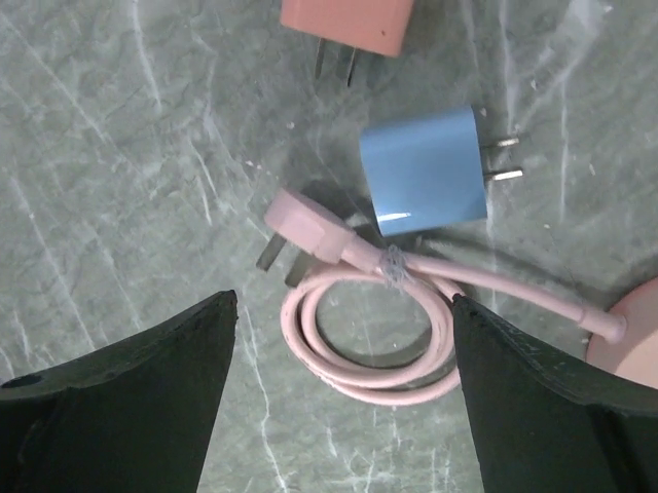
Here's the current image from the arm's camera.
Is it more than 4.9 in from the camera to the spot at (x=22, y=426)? no
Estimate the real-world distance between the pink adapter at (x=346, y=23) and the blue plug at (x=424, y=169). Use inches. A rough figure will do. 2
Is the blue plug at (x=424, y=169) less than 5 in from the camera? no
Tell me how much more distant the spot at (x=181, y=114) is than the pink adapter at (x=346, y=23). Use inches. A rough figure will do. 2
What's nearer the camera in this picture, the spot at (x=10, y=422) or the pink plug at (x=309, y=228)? spot at (x=10, y=422)
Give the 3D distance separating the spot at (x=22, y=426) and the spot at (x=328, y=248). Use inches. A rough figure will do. 5
